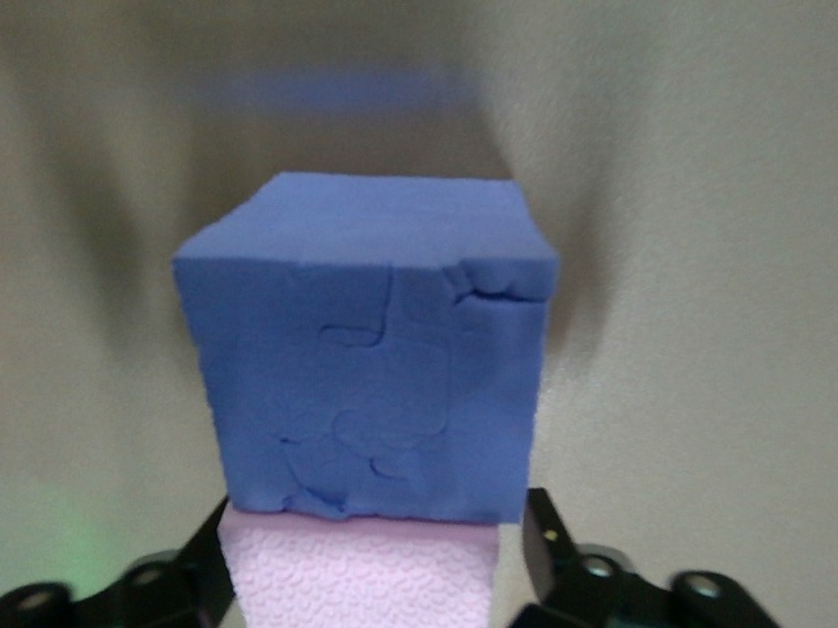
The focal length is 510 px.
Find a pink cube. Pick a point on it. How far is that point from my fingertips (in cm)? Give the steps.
Where the fingertips would meet: at (388, 500), depth ≈ 16.4 cm
Pink cube: at (363, 575), depth ≈ 11.1 cm
Forward = object depth - fingertip depth = 11.1 - 16.4 = -5.3 cm
Right of the fingertips ≈ -0.2 cm
Down from the fingertips ≈ -0.3 cm
Distance = √(forward² + right² + down²) = √((-5.3)² + (-0.2)² + (-0.3)²) = 5.3 cm
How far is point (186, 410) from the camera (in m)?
0.174
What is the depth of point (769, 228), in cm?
13.2
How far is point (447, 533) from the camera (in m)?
0.107
